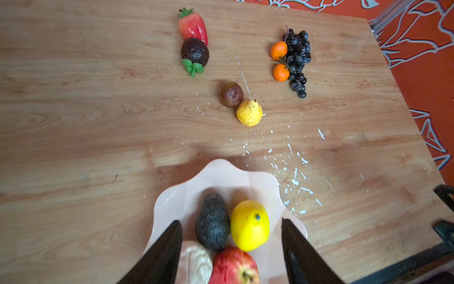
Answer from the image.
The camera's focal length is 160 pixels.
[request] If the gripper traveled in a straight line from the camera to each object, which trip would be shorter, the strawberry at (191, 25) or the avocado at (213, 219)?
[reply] the avocado
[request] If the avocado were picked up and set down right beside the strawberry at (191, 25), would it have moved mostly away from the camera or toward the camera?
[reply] away from the camera
